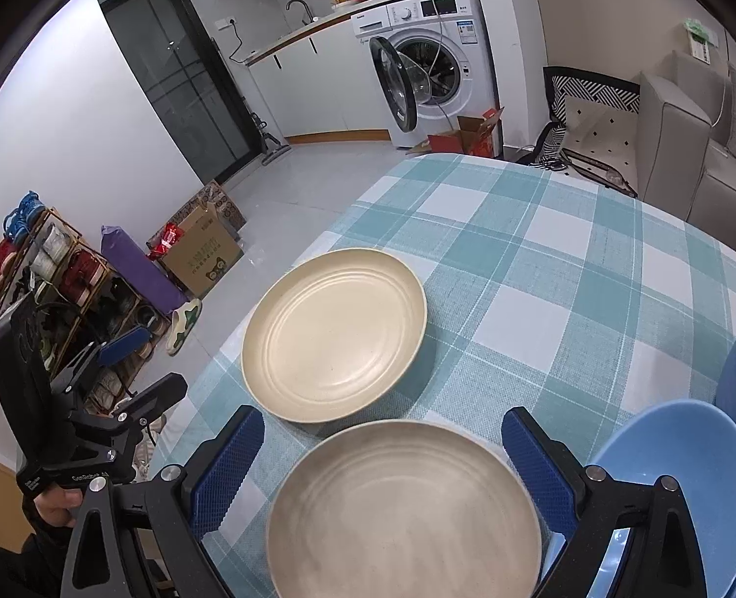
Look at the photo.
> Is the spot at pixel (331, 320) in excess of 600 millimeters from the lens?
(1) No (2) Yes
1
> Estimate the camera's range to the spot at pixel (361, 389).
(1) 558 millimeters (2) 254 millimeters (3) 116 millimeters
2
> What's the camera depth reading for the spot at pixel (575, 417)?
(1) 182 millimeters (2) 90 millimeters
1
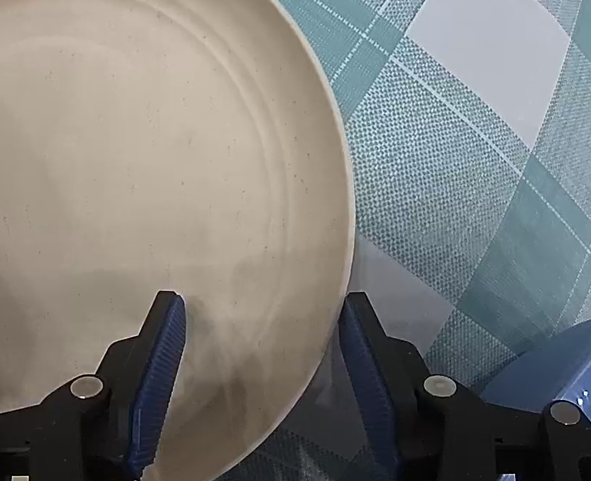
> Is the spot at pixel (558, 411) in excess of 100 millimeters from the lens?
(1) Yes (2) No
2
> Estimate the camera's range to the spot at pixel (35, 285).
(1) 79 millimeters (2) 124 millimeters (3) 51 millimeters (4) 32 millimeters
2
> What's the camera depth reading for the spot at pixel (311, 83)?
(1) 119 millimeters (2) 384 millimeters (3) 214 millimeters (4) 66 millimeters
1
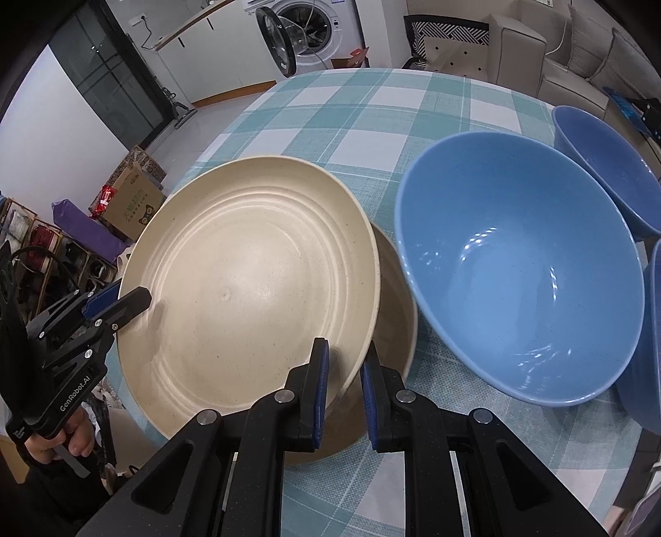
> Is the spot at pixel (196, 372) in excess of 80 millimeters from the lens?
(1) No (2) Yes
2
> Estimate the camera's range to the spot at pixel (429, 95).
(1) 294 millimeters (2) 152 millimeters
1
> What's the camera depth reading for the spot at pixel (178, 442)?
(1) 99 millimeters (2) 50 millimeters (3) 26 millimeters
2
